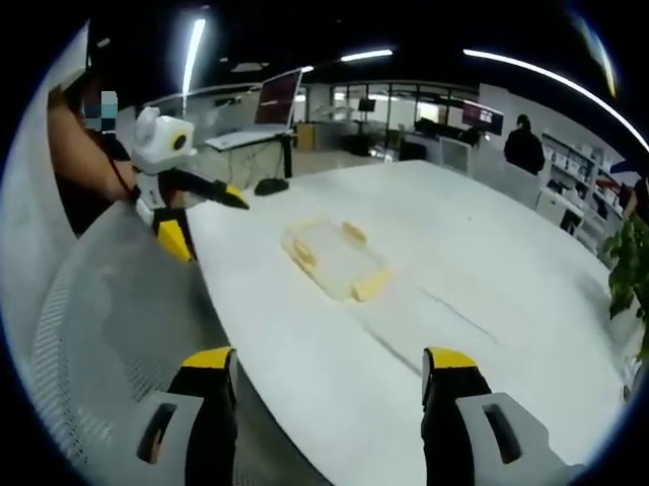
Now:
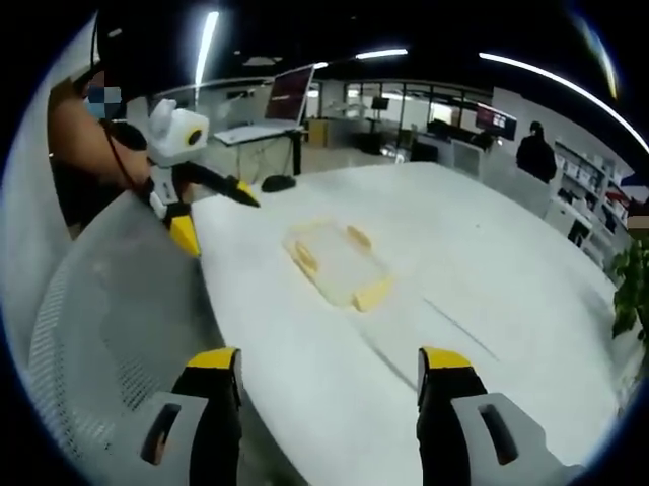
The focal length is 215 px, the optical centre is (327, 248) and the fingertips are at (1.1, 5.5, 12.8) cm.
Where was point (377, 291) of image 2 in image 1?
[376, 282]
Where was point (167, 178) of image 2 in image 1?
[154, 185]
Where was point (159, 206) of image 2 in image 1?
[146, 211]
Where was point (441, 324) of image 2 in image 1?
[441, 312]
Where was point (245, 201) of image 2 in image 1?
[235, 205]
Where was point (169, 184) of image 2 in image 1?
[156, 191]
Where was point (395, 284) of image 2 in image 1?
[392, 275]
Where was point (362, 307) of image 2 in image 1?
[361, 298]
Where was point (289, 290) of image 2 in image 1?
[289, 286]
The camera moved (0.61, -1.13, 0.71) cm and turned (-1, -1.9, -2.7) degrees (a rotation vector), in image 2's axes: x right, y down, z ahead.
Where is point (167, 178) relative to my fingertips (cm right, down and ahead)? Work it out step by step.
Match in image 1: (154, 185)
Lens distortion: too large to triangulate
Estimated depth ≈ 20.2 cm
Right of the camera ≈ -19.8 cm
Down from the camera ≈ -8.7 cm
Offset = (right, down, depth) - fingertips = (-19.8, -8.7, 20.2) - (1.1, 5.5, 12.8) = (-20.9, -14.2, 7.4) cm
Would closing now pinch that exact spot? no
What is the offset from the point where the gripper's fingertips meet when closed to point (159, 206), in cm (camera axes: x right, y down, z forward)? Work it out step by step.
Match in image 1: (146, 211)
Lens distortion: too large to triangulate
Estimated depth ≈ 18.9 cm
Right of the camera ≈ -19.4 cm
Down from the camera ≈ -5.0 cm
Offset = (right, down, depth) - fingertips = (-19.4, -5.0, 18.9) - (1.1, 5.5, 12.8) = (-20.5, -10.5, 6.1) cm
Would closing now pinch that exact spot? no
